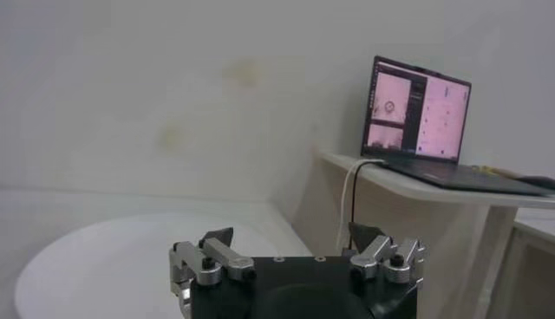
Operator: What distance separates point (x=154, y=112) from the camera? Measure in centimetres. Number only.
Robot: 64.7
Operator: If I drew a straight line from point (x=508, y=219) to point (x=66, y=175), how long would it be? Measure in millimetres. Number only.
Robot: 1048
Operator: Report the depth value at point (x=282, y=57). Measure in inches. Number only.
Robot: 28.0
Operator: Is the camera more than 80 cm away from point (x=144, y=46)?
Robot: no
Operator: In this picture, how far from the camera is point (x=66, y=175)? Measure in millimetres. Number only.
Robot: 616
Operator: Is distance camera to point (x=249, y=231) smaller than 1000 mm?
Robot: yes
